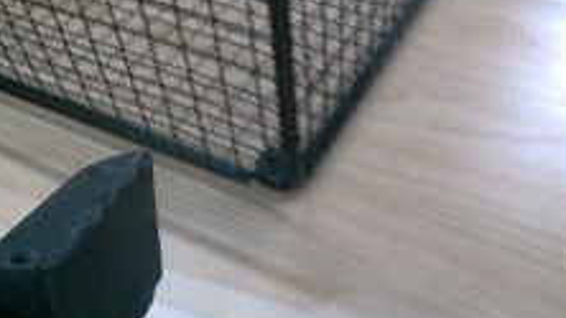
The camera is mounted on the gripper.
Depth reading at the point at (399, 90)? 24.2 cm
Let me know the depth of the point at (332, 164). 21.6 cm
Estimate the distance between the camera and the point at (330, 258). 18.7 cm
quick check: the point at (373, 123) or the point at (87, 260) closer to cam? the point at (87, 260)
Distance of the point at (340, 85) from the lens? 23.8 cm
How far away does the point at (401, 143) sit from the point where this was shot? 22.0 cm
